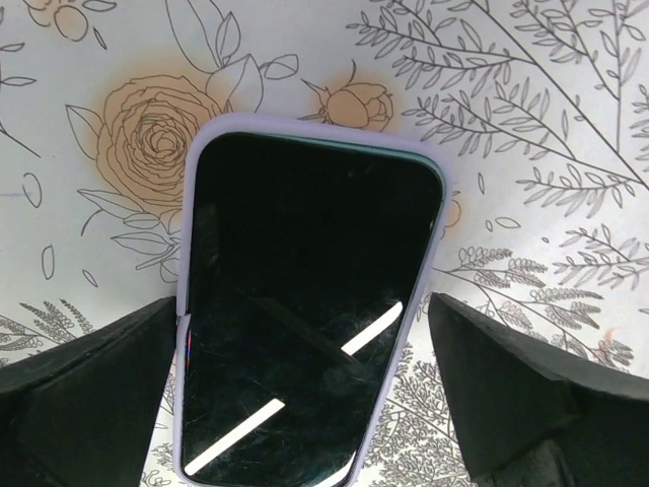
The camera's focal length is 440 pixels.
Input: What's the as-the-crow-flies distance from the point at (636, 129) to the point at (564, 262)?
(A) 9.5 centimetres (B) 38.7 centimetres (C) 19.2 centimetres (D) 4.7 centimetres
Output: (D)
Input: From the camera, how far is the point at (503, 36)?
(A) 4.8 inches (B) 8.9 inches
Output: (A)
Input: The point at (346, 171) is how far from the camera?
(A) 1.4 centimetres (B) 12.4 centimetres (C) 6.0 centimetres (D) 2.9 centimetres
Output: (B)
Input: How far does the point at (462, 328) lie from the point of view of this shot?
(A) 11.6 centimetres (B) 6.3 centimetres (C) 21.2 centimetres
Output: (A)
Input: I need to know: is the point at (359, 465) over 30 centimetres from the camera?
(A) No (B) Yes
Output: (A)
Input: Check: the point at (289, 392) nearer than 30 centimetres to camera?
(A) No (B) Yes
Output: (B)
